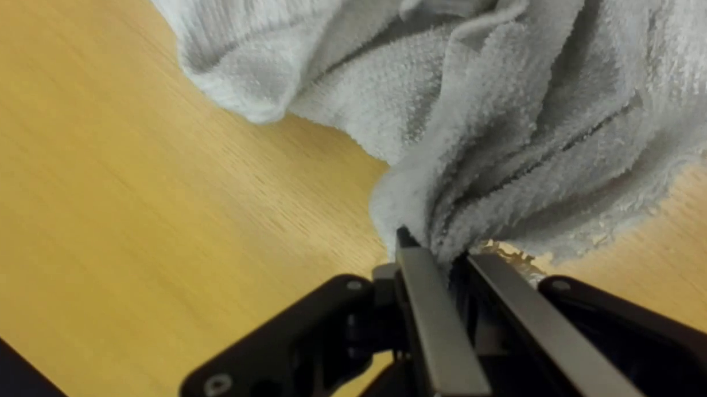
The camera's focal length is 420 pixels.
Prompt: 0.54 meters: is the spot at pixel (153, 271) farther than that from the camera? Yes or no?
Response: No

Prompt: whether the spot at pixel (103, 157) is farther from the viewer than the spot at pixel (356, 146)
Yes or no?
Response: Yes

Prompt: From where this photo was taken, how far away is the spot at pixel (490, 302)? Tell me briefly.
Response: In this image, the depth of the spot at pixel (490, 302) is roughly 0.115 meters.

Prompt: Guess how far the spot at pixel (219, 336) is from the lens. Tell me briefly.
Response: Relative to the camera, the spot at pixel (219, 336) sits at a depth of 0.389 meters.

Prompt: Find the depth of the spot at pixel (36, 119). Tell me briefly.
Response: The distance from the camera to the spot at pixel (36, 119) is 0.359 meters.

